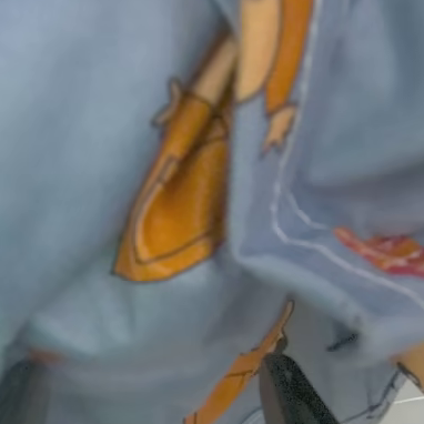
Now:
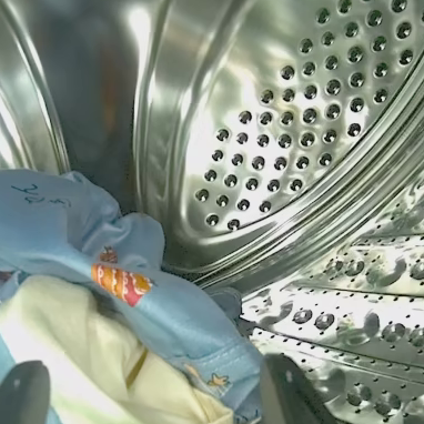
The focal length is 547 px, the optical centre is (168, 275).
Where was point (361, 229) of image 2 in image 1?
out of view
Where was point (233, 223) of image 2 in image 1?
out of view
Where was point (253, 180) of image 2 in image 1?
out of view
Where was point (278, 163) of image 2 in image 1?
out of view
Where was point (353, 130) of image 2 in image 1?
out of view
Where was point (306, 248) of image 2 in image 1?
out of view
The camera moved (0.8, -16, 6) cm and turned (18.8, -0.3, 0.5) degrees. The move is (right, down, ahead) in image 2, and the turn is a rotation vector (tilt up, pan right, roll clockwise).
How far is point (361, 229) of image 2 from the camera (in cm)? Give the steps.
Same point in image 1: out of view, so can't triangulate
Estimated depth ≈ 36.7 cm
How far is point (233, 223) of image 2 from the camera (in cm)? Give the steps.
Same point in image 1: out of view, so can't triangulate
Estimated depth ≈ 38.9 cm
